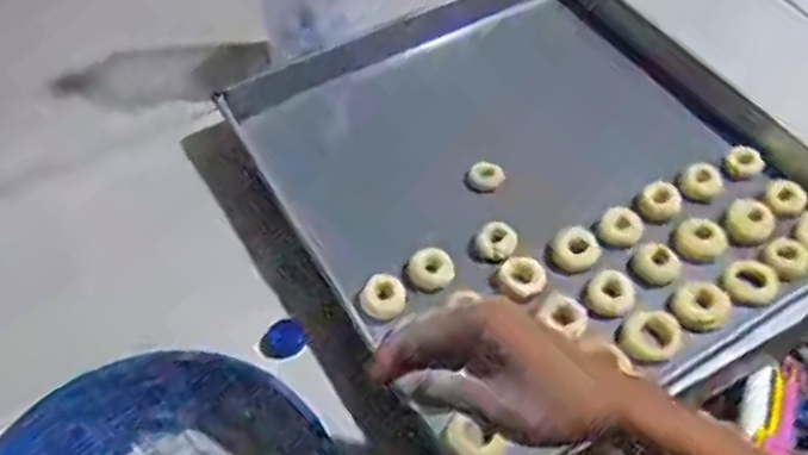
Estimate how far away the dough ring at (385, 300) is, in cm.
63.5
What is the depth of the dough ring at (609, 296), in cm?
63.3
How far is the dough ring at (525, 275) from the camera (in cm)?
63.3
